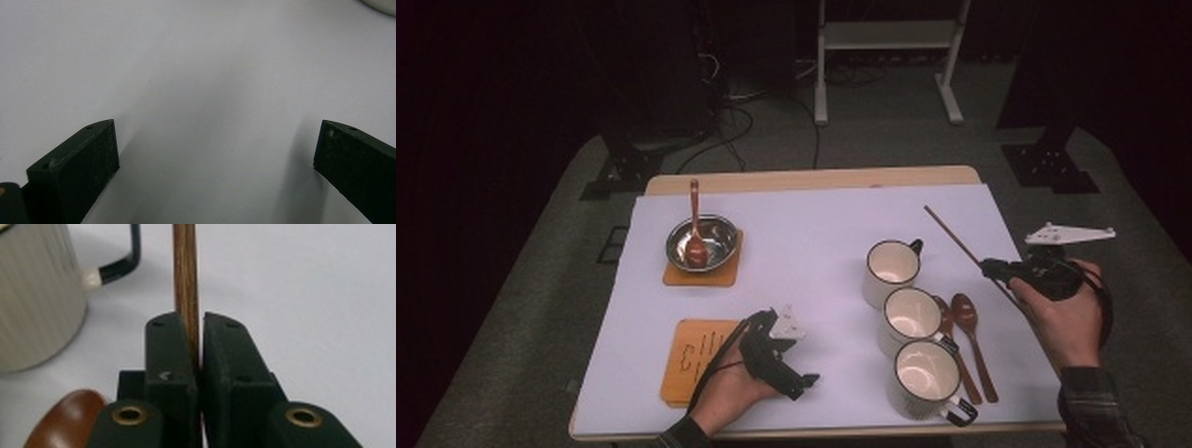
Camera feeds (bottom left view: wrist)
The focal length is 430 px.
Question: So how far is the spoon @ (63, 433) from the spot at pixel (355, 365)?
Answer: Roughly 155 mm in a straight line.

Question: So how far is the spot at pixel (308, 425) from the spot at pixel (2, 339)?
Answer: Roughly 167 mm in a straight line.

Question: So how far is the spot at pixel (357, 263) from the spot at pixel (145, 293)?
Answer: Roughly 133 mm in a straight line.

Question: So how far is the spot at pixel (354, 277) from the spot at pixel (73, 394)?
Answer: Roughly 180 mm in a straight line.

